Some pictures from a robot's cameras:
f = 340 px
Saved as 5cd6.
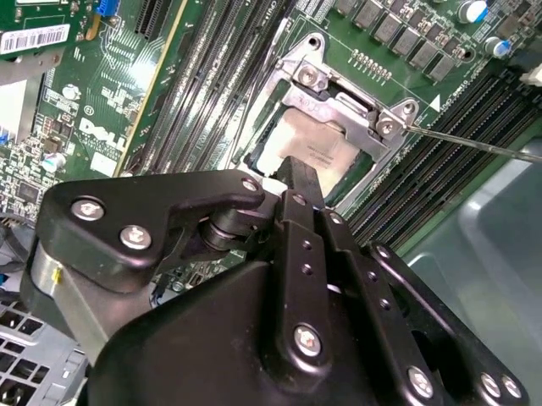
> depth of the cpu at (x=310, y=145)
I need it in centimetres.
17.2 cm
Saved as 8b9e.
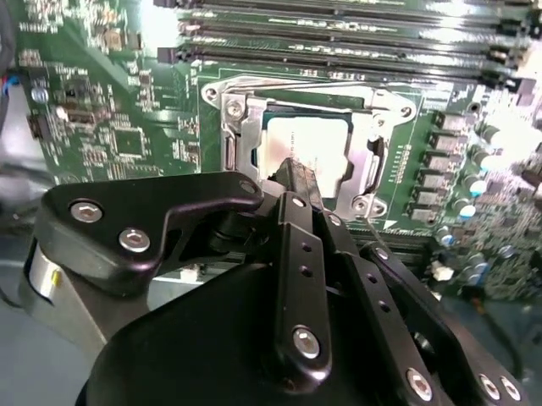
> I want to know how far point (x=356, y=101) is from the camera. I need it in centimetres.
16.0 cm
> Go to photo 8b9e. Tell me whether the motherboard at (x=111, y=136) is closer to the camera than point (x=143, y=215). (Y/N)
N
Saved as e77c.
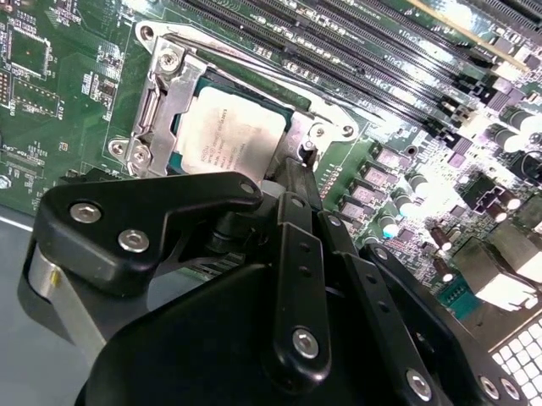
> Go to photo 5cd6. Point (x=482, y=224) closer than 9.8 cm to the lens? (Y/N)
N
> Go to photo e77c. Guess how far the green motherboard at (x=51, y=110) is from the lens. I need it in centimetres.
15.7 cm
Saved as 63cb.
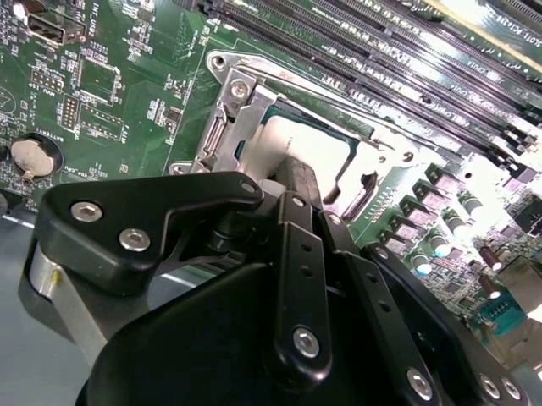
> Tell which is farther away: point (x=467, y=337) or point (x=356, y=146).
Point (x=356, y=146)
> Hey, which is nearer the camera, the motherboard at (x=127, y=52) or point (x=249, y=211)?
Point (x=249, y=211)
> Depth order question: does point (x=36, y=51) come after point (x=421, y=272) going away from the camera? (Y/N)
N
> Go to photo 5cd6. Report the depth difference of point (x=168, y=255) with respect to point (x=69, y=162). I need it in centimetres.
-9.8 cm
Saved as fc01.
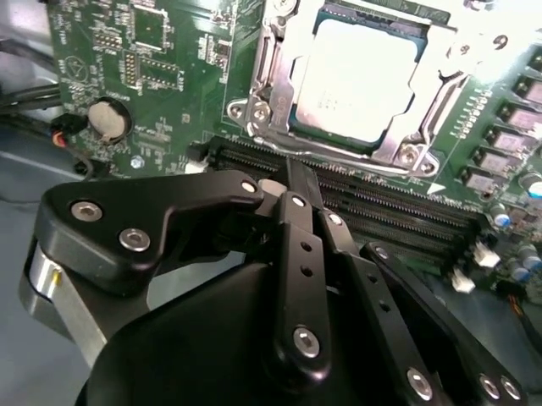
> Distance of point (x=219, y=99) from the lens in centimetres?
16.2 cm
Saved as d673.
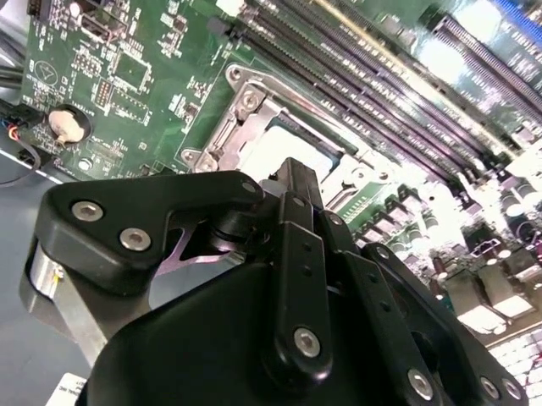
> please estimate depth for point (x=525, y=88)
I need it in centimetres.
14.1 cm
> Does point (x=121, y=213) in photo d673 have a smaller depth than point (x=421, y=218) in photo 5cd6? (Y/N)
Y
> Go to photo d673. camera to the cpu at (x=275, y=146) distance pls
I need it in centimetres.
17.6 cm
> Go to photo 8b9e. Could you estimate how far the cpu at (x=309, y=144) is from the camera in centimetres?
16.6 cm
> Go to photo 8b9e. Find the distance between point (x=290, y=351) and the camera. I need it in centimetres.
6.1 cm
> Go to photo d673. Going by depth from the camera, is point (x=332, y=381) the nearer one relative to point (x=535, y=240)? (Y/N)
Y
